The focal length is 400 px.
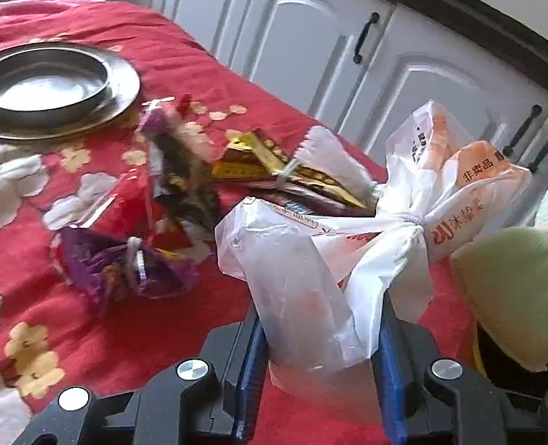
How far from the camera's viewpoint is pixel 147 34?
0.464 meters

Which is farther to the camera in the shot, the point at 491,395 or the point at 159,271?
the point at 159,271

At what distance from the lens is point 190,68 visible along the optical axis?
42.7 centimetres

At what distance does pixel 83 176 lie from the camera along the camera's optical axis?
0.872 ft

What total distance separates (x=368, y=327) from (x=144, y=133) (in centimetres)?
19.3

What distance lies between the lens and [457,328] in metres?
0.278

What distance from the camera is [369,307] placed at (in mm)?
98

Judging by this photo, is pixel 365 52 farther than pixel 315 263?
Yes

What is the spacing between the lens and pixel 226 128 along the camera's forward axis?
1.198ft

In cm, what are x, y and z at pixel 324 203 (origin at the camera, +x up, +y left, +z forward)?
(1.5, -3.9, 30.6)

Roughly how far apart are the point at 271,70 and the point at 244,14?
7.42 inches

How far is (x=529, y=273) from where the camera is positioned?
184mm

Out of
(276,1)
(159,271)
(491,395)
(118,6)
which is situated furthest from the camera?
(276,1)

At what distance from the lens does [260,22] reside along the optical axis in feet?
3.185

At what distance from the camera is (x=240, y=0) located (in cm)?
98.1

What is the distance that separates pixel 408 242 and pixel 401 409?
62mm

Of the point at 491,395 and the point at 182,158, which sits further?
the point at 182,158

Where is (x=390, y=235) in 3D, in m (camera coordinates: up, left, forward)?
(-0.005, -0.037, 0.124)

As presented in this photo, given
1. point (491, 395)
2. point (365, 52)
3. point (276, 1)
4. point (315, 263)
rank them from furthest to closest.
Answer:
point (276, 1)
point (365, 52)
point (315, 263)
point (491, 395)

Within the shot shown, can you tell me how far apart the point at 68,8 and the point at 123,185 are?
17.82 inches

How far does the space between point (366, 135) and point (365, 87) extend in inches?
4.62

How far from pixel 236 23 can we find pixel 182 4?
263 mm

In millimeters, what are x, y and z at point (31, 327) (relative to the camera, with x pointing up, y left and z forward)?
(-57, 131, 179)
